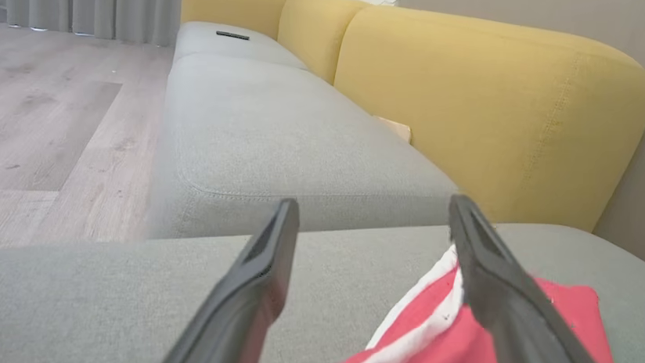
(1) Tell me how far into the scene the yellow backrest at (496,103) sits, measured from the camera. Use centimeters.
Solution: Approximately 74.7 cm.
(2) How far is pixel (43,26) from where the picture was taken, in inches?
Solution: 119.2 in.
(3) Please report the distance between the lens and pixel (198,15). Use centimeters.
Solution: Estimated at 258.0 cm.
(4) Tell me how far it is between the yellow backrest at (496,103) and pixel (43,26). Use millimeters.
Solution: Around 3480 mm.
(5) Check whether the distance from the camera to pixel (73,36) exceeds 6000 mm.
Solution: no
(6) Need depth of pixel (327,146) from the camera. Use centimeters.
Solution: 74.6 cm.
